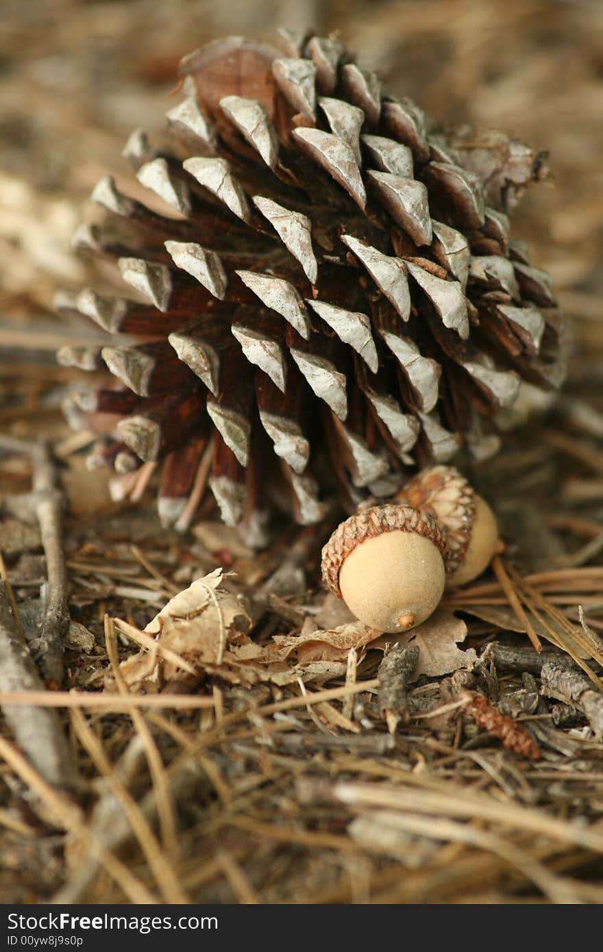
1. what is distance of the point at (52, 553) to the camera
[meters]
0.189 meters
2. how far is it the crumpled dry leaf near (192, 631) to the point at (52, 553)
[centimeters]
3.4 centimeters
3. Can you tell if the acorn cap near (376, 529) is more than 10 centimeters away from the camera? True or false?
true
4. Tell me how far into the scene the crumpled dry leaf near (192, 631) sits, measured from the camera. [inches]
6.6 inches
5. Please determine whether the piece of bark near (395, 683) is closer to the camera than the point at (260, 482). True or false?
true
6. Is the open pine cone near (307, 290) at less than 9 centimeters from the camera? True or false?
false
